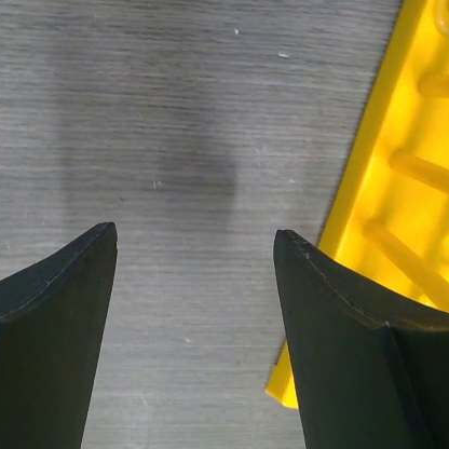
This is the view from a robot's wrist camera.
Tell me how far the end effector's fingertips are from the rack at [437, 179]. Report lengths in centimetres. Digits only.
8.7
